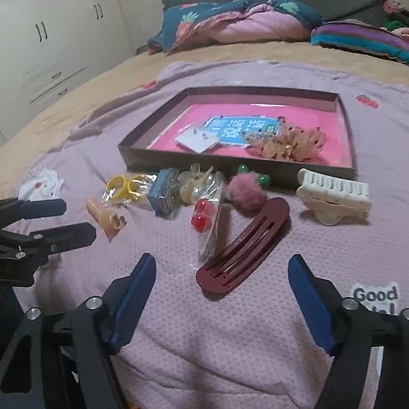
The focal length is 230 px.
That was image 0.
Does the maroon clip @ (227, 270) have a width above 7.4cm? no
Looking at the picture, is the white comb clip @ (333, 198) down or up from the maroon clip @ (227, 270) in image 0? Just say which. up
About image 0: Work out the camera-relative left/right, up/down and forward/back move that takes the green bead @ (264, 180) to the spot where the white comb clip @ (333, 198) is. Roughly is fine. 6cm to the right, 2cm down, 3cm back
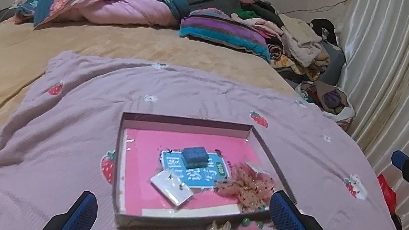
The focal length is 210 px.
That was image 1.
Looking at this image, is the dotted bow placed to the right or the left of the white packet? right
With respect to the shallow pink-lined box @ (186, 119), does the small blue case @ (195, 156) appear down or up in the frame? down
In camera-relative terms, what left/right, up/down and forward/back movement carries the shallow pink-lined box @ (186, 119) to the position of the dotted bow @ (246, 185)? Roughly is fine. 11cm to the right, 12cm down, 9cm back
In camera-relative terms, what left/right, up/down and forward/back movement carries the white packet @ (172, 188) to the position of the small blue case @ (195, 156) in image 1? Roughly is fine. 4cm to the right, 5cm up, 5cm forward
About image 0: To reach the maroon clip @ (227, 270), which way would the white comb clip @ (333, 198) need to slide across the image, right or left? left
